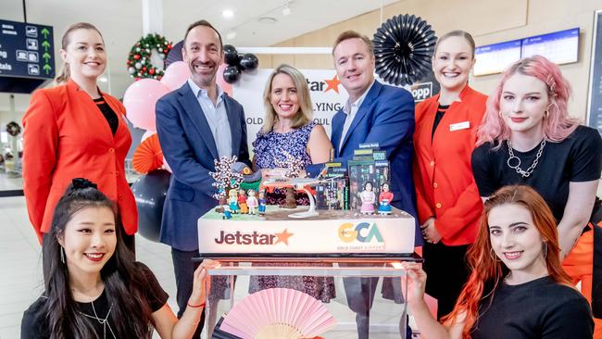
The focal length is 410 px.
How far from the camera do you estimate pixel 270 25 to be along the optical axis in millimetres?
7910

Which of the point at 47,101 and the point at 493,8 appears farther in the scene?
the point at 493,8

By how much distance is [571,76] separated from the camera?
177 inches

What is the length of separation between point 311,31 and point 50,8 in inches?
182

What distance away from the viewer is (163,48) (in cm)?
433

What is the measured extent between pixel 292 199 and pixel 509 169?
85 cm

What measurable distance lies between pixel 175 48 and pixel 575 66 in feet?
13.7

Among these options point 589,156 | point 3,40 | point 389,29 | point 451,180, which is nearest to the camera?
point 589,156

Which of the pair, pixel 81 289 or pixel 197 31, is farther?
pixel 197 31

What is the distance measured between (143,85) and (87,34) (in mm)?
1664

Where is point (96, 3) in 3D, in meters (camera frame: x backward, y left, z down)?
(-6.46, 3.18, -2.59)

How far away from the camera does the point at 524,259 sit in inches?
51.1

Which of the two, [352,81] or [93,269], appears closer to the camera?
[93,269]

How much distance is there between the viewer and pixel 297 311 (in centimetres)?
133

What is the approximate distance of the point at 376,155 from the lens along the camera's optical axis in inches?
56.9

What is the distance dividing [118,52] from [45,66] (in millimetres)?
2667

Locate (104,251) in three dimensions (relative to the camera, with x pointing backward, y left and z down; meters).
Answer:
(-1.40, 0.66, 0.28)

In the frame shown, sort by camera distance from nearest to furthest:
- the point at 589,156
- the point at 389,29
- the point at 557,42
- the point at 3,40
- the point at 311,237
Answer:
1. the point at 311,237
2. the point at 589,156
3. the point at 389,29
4. the point at 557,42
5. the point at 3,40

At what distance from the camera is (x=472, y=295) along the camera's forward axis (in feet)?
4.68

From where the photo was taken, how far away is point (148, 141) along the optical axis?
3.52 metres

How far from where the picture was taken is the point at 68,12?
23.0 feet

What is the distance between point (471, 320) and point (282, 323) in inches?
25.1

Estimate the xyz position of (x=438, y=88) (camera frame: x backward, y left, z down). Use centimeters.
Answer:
(-424, -141, -83)
